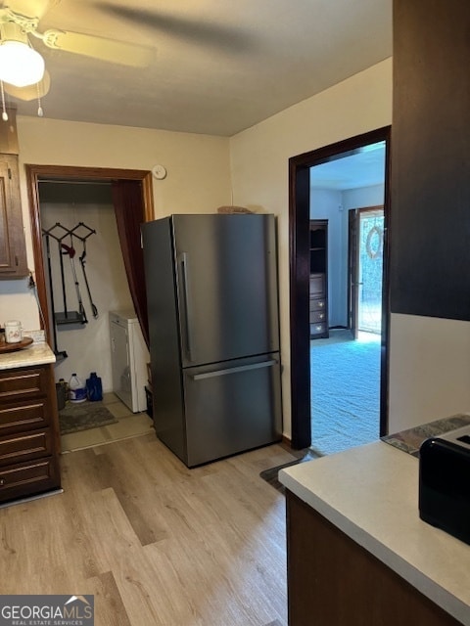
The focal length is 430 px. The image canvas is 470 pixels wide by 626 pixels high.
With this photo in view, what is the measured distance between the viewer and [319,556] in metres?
1.06

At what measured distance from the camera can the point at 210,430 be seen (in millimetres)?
2998

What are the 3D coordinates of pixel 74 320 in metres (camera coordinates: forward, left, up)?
(4.36, 1.63, -0.07)

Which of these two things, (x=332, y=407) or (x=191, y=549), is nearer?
(x=191, y=549)

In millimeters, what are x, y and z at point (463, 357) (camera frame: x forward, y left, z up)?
(1900, -1013, -197)

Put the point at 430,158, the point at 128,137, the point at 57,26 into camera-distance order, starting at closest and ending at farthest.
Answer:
1. the point at 430,158
2. the point at 57,26
3. the point at 128,137

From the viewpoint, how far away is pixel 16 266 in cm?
284

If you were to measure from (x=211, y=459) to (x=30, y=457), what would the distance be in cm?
116

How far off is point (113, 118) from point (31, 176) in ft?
2.29

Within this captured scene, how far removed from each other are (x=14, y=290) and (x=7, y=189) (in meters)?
0.70

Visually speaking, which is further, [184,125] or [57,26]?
[184,125]

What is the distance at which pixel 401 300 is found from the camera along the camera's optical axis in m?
0.97

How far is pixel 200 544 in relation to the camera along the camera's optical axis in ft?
7.25

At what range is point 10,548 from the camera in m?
2.20

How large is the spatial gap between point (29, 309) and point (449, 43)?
2974 mm

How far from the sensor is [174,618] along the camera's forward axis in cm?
175

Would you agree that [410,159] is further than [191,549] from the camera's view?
No

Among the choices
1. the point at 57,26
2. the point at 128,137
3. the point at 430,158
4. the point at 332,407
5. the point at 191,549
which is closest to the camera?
the point at 430,158

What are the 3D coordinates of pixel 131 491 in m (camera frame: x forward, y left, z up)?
(2.72, 0.66, -1.14)

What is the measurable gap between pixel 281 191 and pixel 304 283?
68cm

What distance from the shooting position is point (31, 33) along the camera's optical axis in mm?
1729

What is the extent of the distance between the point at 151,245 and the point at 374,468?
236 cm

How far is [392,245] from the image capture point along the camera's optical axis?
932 mm
